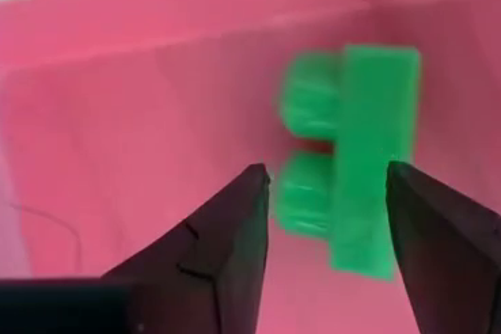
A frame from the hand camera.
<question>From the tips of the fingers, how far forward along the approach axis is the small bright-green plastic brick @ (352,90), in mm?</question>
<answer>30 millimeters</answer>
